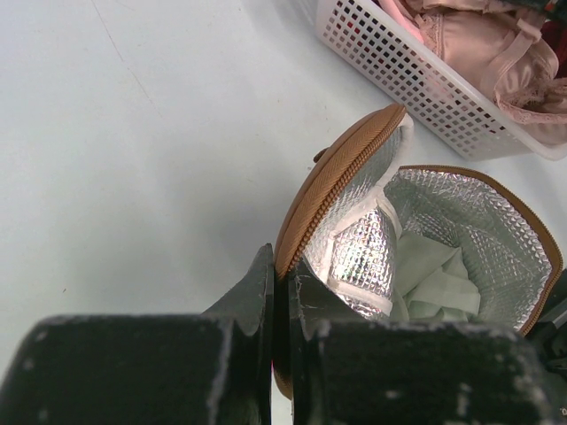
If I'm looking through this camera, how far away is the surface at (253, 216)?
34.7 centimeters or so.
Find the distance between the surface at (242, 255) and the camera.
It's roughly 33.2 centimeters from the lens.
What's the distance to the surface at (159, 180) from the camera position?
It's about 32.7 centimeters away.
